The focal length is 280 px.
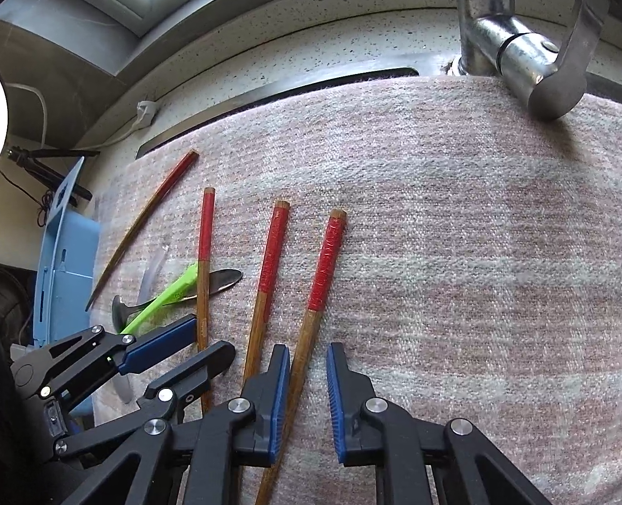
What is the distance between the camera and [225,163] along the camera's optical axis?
0.569 ft

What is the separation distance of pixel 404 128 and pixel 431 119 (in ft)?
0.050

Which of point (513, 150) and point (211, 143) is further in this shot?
point (211, 143)

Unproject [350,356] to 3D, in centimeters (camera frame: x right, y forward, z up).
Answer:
(1.7, 11.1, -4.4)

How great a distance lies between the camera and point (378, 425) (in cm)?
6.6

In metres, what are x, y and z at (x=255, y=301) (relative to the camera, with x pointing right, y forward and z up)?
(-0.029, 0.138, -0.025)

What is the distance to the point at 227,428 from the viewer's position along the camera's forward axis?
0.205 ft

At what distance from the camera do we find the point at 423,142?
0.117 metres

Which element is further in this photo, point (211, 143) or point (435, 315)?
point (211, 143)

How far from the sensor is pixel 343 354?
10.4 cm

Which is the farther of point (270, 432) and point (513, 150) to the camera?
point (513, 150)

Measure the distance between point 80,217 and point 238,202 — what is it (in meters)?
0.235

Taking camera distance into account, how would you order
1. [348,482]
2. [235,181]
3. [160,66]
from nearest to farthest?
[348,482], [235,181], [160,66]

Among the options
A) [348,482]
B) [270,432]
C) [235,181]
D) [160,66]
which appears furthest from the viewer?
[160,66]

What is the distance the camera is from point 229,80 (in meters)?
0.261

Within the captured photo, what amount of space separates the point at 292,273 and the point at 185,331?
0.074 meters

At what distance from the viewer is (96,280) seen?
0.232 m

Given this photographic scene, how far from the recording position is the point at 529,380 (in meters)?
0.076

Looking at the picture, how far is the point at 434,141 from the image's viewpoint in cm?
11.5

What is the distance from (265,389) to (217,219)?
0.368 ft

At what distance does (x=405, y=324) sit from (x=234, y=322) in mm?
89

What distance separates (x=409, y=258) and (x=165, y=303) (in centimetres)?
15.0

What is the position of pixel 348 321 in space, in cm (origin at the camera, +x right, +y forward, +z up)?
(1.6, 11.5, -2.9)
